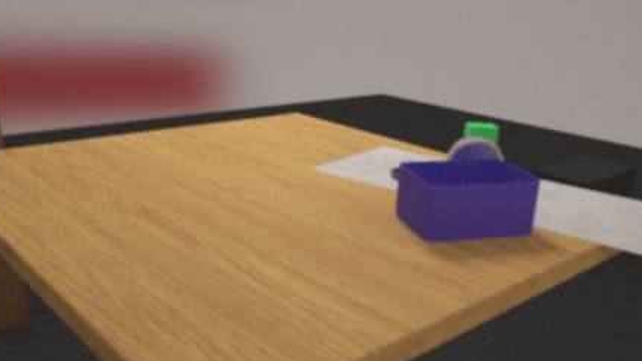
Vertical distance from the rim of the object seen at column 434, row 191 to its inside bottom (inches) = 3
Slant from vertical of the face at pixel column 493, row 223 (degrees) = 0
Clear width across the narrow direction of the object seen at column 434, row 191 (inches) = 4
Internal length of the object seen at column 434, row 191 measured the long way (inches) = 6
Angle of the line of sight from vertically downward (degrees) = 73
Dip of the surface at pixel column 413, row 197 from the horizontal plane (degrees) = 90
